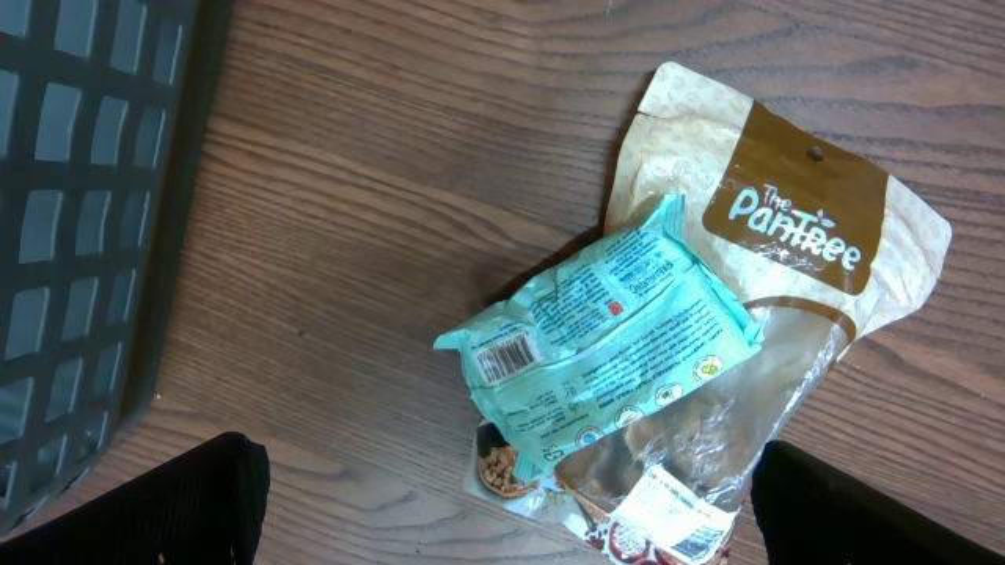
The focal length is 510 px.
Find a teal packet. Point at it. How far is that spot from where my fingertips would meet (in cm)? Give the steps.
Where the fingertips would meet: pixel (499, 464), depth ≈ 9.5 cm
Teal packet: pixel (622, 327), depth ≈ 21.4 cm
Ahead = object depth - fingertip depth = 21.4 - 9.5 = 11.9 cm
Right of the fingertips ≈ 5.1 cm
Down from the fingertips ≈ -1.6 cm
Total distance = sqrt(ahead^2 + right^2 + down^2) = sqrt(11.9^2 + 5.1^2 + (-1.6)^2) = 13.0 cm
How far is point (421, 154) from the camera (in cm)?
25.6
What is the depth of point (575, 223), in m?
0.253
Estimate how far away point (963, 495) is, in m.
0.250
